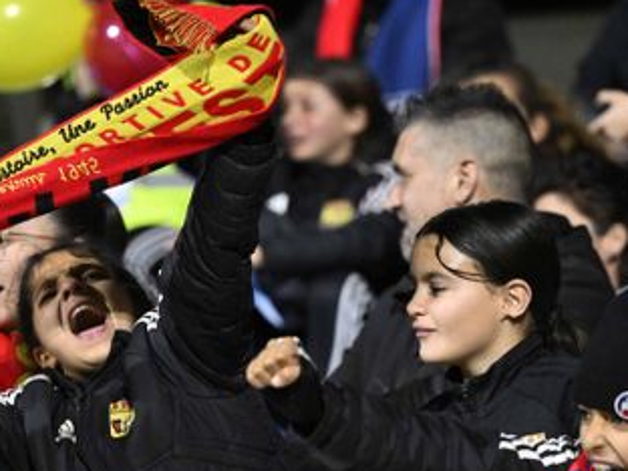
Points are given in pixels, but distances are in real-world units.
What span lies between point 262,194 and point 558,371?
1071 mm

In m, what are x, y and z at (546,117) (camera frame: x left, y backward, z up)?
(-0.71, -13.18, 0.36)

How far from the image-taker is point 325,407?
734 cm

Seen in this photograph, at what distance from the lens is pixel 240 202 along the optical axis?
8.25m

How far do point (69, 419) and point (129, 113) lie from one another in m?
0.93

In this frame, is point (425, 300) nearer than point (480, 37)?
Yes

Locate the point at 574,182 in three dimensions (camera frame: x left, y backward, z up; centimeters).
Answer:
(-73, -1206, 15)

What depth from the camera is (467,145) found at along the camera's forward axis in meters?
11.3

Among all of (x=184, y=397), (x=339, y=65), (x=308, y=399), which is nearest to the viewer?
(x=308, y=399)

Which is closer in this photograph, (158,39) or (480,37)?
(158,39)

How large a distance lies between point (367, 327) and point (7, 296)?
4.36 feet

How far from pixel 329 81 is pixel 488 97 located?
141 inches

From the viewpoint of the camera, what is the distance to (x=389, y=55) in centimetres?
1621

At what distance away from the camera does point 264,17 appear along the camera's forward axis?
841cm

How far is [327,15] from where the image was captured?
54.5 ft

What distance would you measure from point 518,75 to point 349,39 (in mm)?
2878

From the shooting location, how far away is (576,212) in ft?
39.0

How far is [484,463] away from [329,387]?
0.70 m

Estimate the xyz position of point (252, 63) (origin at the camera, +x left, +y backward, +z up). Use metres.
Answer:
(0.12, -8.26, 0.33)

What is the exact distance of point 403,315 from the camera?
35.5ft

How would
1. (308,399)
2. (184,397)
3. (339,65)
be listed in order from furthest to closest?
1. (339,65)
2. (184,397)
3. (308,399)

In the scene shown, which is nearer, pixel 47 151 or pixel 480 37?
pixel 47 151

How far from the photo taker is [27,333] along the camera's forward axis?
31.4ft
